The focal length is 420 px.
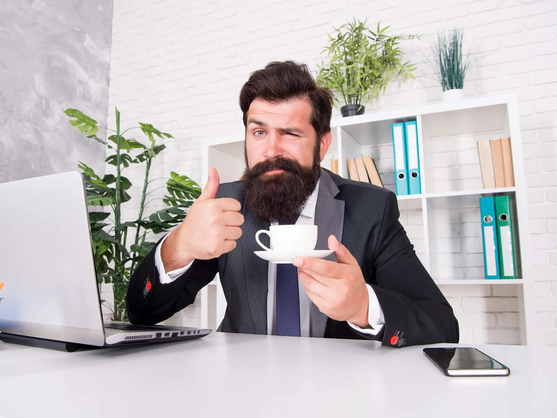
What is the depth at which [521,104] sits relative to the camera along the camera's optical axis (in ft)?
7.35

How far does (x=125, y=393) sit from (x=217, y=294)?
178 cm

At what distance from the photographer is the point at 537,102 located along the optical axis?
2.21 meters

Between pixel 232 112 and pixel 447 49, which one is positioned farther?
pixel 232 112

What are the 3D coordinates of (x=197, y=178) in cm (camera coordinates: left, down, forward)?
(60, -22, 311)

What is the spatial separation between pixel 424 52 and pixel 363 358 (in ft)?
7.25

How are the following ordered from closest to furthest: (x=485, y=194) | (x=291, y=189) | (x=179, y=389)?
(x=179, y=389) < (x=291, y=189) < (x=485, y=194)

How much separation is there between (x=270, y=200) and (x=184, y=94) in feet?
6.87

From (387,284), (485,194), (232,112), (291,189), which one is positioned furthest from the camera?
(232,112)

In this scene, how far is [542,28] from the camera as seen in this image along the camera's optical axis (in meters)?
2.24

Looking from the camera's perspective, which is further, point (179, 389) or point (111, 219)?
point (111, 219)

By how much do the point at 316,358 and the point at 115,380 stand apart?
1.07 ft

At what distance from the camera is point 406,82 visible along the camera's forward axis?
2509mm

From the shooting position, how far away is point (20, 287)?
823mm

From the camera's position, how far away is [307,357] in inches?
29.0

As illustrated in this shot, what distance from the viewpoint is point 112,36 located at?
359 cm

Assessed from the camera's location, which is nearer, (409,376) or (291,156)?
(409,376)

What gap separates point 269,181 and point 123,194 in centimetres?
165

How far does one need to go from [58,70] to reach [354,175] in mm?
2276

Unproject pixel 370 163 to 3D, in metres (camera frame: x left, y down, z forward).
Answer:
(-0.48, -0.24, 2.22)

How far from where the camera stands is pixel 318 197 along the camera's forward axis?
142 centimetres

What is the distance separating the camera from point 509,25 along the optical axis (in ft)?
7.56

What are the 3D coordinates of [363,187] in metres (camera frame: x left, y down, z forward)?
(-0.29, -0.07, 1.44)
